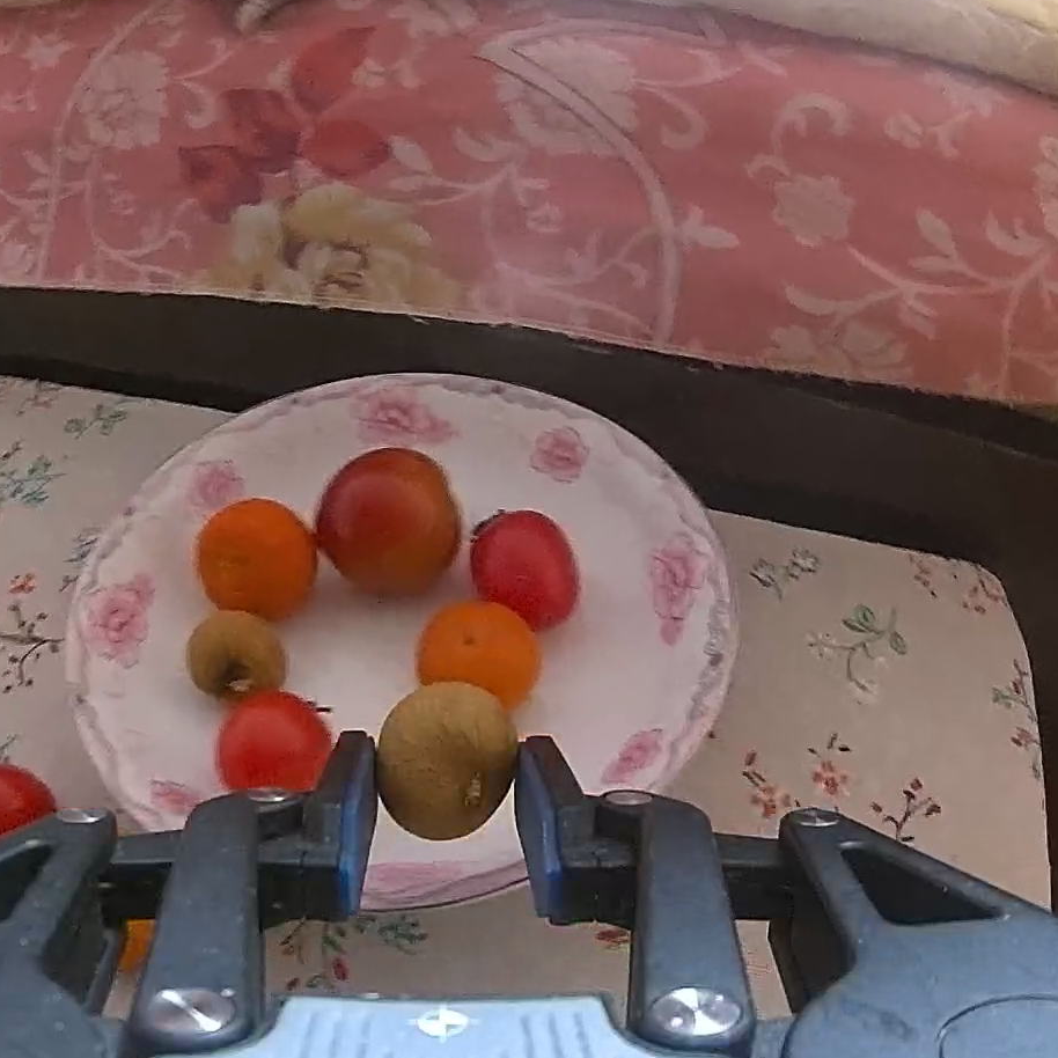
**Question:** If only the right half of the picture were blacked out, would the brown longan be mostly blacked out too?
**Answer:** No

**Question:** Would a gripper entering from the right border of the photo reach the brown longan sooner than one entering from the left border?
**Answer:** No

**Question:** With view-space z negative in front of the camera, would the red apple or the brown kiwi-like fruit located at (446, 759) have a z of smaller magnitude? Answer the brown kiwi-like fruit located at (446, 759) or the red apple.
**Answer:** The brown kiwi-like fruit

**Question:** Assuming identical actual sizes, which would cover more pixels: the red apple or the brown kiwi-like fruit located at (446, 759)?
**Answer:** The brown kiwi-like fruit

